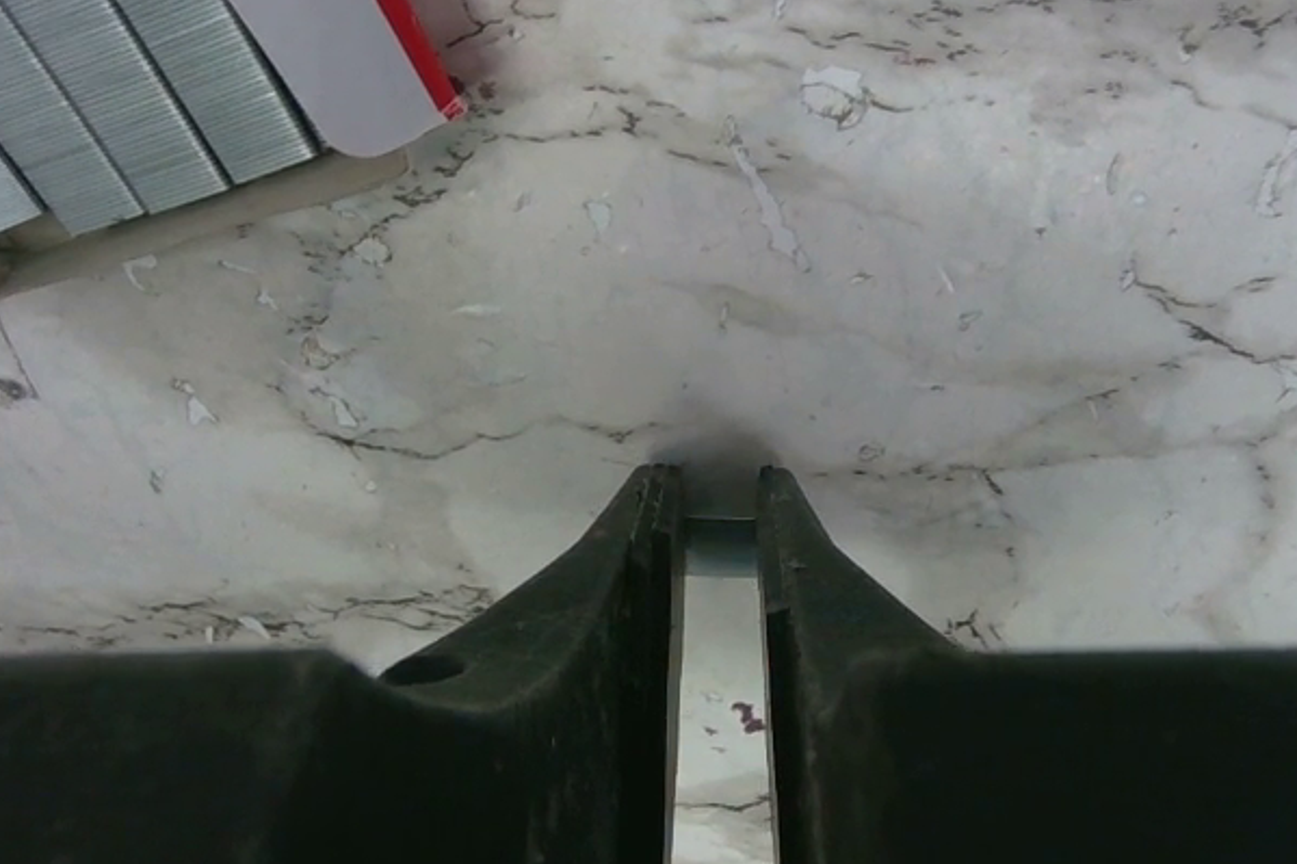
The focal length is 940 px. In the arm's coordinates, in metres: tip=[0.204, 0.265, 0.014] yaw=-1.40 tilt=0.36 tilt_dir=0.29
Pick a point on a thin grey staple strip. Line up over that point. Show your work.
Thin grey staple strip: at (719, 538)
Spot straight below the gripper: (722, 479)
Offset right in the picture ≈ -0.001 m
Offset up in the picture ≈ -0.011 m
Picture right, in the arm's axes = (cos(yaw), sin(yaw)) = (cos(-1.40), sin(-1.40)) = (0.170, -0.985)
Picture up, in the arm's axes = (-sin(yaw), cos(yaw)) = (0.985, 0.170)
Move = offset right × picture right + offset up × picture up = -0.001 × (0.170, -0.985) + (-0.011) × (0.985, 0.170) = (-0.011, -0.001) m
Goal = tip + move = (0.204, 0.265) + (-0.011, -0.001) = (0.193, 0.264) m
Length of the move = √((-0.011)² + (-0.001)²) = 0.011 m
Lined up before the move (within 0.02 m)? 0.011 < 0.02, so yes
